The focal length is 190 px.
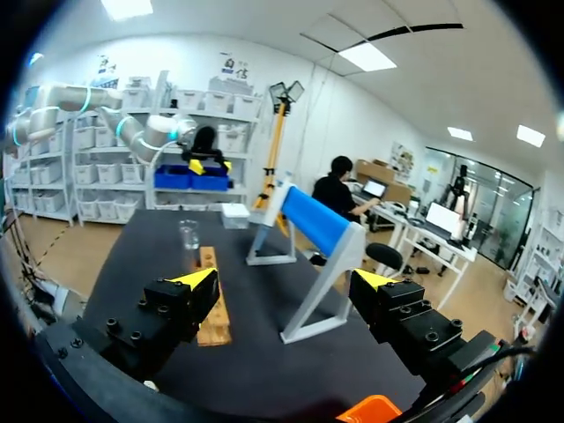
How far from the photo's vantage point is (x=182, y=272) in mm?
439

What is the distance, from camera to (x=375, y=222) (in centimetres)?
309.2

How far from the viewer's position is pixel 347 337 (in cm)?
33.4

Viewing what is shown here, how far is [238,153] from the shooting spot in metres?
1.930

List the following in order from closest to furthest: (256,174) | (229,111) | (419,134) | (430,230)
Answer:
(430,230) < (229,111) < (256,174) < (419,134)

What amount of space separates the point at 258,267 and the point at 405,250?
3.040m

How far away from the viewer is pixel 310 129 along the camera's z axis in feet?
8.894

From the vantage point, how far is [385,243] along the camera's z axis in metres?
2.718

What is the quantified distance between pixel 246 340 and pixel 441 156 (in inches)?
245.34

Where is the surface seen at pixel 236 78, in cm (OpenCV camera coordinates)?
(-65.4, -169.6, 199.8)

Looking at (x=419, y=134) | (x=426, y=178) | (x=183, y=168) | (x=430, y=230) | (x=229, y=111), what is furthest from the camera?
(x=426, y=178)

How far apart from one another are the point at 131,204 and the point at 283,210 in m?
2.057

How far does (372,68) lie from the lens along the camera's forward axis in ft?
6.291

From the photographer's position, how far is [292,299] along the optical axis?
443mm

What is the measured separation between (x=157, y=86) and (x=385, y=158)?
4285 millimetres

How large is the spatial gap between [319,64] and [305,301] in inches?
126.85

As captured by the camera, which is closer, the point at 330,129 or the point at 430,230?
the point at 430,230

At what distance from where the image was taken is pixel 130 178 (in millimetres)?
1513

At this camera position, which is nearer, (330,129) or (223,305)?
(223,305)

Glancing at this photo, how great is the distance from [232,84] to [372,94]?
269.4cm

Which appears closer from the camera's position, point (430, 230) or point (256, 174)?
point (430, 230)

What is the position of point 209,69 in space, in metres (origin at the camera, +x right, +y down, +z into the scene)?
(-0.998, -1.790, 1.792)

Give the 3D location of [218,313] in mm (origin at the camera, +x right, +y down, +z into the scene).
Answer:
(-115, 185, 268)
